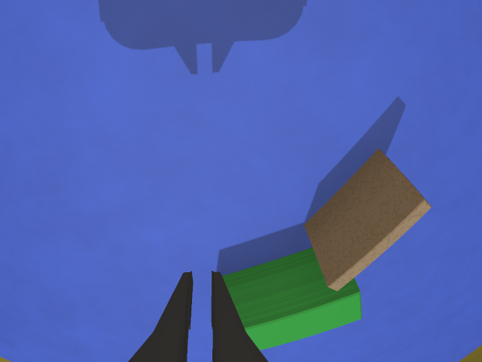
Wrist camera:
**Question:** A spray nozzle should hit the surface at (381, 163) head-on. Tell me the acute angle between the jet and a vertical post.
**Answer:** roughly 90°

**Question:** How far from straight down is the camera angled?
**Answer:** roughly 33°

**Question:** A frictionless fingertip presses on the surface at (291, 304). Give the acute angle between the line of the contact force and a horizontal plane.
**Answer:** roughly 0°

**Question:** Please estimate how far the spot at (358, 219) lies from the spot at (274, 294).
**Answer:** roughly 9 centimeters

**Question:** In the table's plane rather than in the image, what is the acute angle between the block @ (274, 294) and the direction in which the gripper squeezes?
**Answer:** roughly 19°

